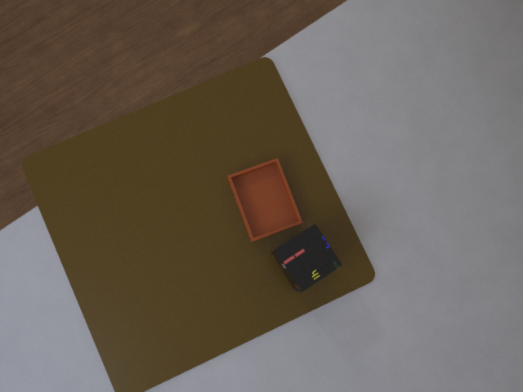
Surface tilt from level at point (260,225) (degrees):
0
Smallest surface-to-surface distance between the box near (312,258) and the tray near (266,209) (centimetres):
1.1
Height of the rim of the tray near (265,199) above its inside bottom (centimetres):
1.7
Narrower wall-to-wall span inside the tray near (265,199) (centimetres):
7.3
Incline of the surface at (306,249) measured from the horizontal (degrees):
0
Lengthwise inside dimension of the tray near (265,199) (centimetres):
9.7
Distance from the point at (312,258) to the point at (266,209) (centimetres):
13.0
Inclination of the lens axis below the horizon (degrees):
81
